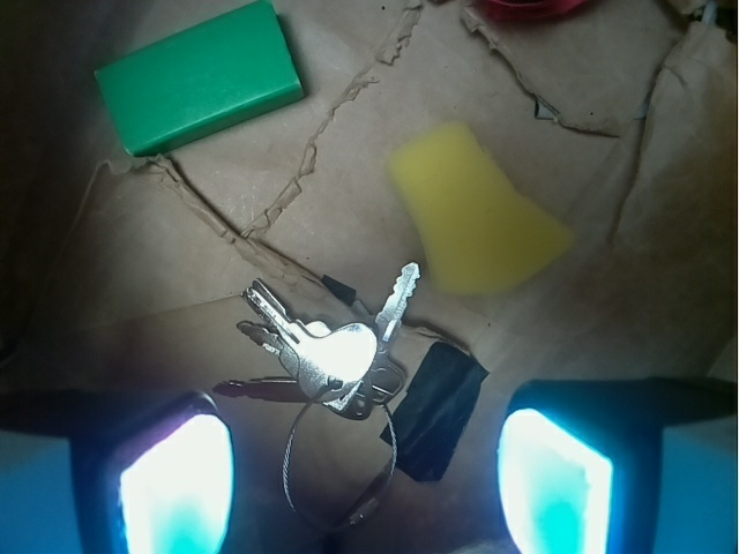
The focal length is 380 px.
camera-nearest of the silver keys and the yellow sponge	The yellow sponge.
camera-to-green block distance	11.7 centimeters.
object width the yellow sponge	3.3 centimeters.
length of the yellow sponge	5.5 centimeters.
